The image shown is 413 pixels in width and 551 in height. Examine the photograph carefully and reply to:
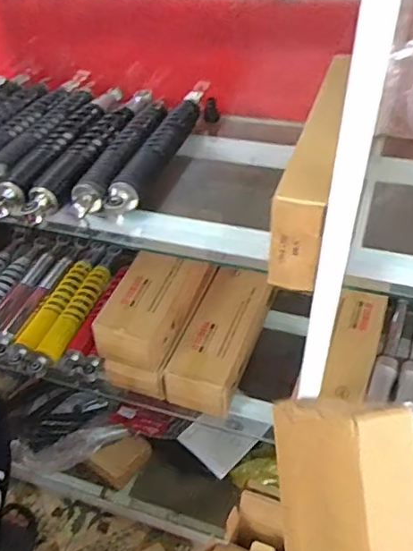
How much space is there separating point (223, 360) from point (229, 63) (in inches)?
19.77

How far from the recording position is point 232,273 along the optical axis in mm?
1009

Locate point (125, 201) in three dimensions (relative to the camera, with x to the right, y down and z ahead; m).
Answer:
(-0.105, -0.095, 0.694)

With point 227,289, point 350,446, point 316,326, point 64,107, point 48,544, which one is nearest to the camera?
point 350,446

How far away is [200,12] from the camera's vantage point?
2.951 ft

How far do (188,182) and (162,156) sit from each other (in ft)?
0.822

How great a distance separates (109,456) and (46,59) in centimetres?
83.0

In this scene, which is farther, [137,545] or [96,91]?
[137,545]

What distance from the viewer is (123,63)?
3.152 ft

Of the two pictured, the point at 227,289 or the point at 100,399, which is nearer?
the point at 227,289

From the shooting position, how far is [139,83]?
3.181 ft

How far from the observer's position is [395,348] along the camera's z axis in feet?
3.134

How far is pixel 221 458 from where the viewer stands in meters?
1.182

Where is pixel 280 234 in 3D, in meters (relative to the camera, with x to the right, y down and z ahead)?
(0.076, -0.041, 0.557)

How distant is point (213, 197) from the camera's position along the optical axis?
41.84 inches

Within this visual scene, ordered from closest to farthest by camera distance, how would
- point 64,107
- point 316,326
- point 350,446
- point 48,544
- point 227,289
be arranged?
point 350,446, point 316,326, point 64,107, point 227,289, point 48,544

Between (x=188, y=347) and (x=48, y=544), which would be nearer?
(x=188, y=347)

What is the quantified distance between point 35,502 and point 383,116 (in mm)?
1134

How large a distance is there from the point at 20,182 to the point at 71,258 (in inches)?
17.42

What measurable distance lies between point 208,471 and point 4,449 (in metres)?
0.447

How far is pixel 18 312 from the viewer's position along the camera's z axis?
1.031m

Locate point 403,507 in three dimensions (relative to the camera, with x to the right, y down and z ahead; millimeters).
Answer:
(135, 159, 362)

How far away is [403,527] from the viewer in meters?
0.359
